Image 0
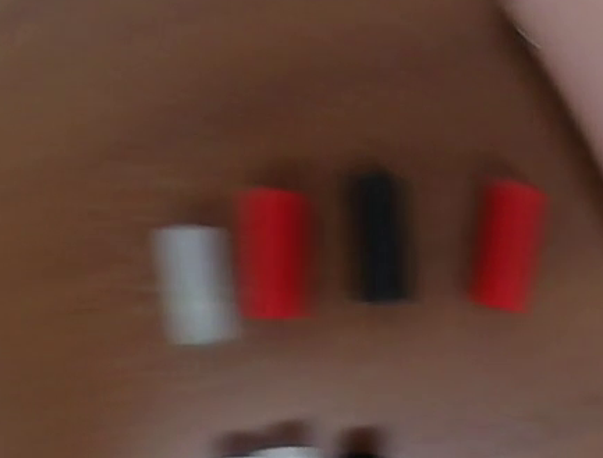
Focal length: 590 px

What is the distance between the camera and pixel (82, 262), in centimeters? 19.5 cm
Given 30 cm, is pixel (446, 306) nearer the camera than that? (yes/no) Yes
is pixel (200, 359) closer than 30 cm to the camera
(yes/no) Yes
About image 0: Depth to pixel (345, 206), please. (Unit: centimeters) 18.8 cm
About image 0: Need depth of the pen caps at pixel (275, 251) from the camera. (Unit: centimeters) 17.6 cm
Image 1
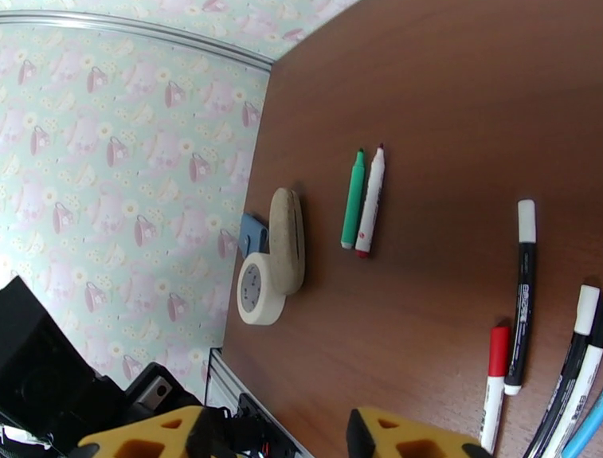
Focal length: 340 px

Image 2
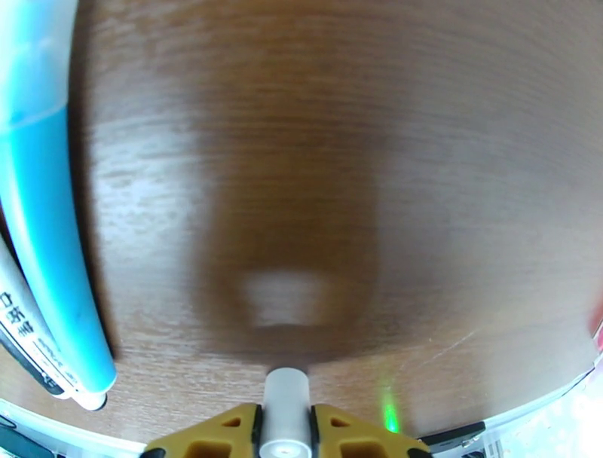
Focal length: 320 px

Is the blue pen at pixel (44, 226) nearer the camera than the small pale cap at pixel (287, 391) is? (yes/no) Yes
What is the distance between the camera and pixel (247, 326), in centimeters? 8.7 cm
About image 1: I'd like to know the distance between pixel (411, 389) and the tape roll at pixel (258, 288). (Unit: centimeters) 31.1 cm
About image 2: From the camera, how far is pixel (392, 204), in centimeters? 6.1 cm
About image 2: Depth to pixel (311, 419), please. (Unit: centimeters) 8.4 cm
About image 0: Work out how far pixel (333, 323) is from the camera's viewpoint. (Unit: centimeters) 18.6 cm
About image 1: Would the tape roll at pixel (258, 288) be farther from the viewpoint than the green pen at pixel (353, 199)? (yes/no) Yes
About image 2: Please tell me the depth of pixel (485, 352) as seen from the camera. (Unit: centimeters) 11.7 cm
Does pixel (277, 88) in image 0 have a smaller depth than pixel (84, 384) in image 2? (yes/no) No
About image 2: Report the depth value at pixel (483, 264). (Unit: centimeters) 7.6 cm
